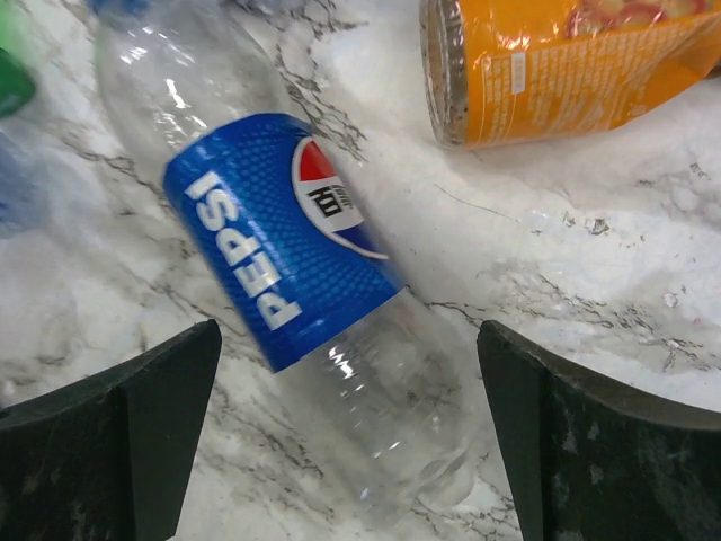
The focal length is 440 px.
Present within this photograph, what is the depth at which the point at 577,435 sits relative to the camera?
0.08 m

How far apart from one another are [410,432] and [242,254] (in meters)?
0.11

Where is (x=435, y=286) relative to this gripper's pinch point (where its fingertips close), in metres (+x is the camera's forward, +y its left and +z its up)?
(0.041, -0.037, 0.014)

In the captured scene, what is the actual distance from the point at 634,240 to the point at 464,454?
115mm

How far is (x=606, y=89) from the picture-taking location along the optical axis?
0.14 m

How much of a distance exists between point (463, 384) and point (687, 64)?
0.14 meters

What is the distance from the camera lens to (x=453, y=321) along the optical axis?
0.19 metres

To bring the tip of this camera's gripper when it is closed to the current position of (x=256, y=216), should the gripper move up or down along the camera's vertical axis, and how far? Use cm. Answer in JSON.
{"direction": "up", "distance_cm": 3.7}

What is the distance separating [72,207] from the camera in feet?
0.69

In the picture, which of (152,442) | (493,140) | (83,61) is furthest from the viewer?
(83,61)

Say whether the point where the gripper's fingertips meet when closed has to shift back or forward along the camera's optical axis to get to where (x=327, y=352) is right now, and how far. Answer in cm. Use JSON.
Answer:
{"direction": "forward", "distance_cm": 4.9}

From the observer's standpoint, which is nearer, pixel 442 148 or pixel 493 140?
pixel 493 140

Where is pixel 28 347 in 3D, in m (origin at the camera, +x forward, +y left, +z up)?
(0.217, 0.167, -0.037)

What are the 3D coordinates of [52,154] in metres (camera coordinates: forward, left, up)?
(0.210, 0.150, 0.057)

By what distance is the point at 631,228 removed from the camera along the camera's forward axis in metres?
0.18

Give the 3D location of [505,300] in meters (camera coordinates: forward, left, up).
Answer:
(0.187, -0.060, -0.011)

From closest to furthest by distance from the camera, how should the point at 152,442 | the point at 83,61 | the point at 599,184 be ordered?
the point at 152,442 < the point at 599,184 < the point at 83,61

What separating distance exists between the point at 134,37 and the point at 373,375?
0.16 m

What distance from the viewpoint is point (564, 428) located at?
85 millimetres

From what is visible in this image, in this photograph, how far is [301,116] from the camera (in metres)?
0.19

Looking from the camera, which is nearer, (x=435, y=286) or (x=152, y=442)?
(x=152, y=442)

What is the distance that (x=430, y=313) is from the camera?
0.19 m

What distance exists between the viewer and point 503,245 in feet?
0.61

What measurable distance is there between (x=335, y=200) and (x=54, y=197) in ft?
0.50

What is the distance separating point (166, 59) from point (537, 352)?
0.15 m

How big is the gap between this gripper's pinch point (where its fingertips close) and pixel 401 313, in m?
0.05
